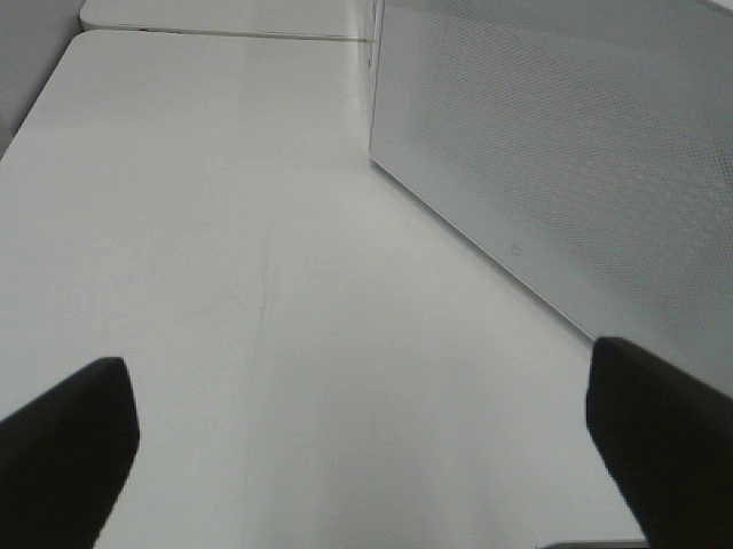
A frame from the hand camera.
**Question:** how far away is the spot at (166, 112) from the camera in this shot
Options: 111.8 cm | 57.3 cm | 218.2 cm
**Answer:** 57.3 cm

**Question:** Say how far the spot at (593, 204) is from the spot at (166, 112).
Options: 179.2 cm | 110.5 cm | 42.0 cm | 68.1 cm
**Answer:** 42.0 cm

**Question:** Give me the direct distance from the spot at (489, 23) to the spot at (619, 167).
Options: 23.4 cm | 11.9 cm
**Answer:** 11.9 cm

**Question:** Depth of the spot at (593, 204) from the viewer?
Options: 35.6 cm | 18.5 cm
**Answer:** 35.6 cm

